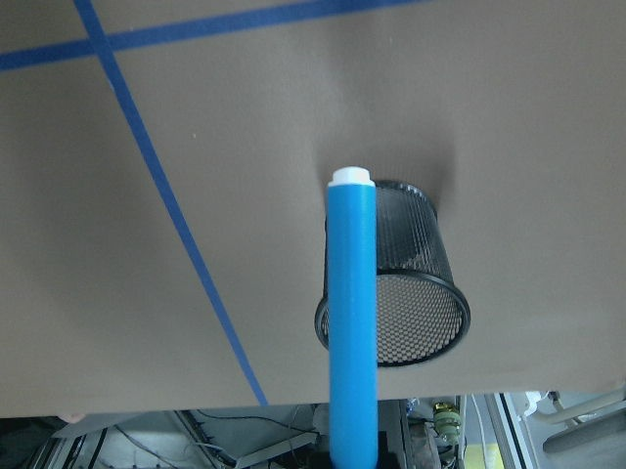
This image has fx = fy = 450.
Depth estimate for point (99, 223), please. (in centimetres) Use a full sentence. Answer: Point (99, 223) has a depth from the camera of 35.1 cm.
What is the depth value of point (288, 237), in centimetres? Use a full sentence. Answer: Along the camera's viewing axis, point (288, 237) is 35.1 cm out.
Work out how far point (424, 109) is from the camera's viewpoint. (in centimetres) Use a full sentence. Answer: The range from the camera to point (424, 109) is 27.9 cm.
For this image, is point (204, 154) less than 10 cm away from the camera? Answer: no
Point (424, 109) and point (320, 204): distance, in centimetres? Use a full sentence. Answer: distance from point (424, 109) to point (320, 204) is roughly 9.8 cm
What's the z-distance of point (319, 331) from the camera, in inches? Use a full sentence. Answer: Point (319, 331) appears at a camera distance of 10.7 in.
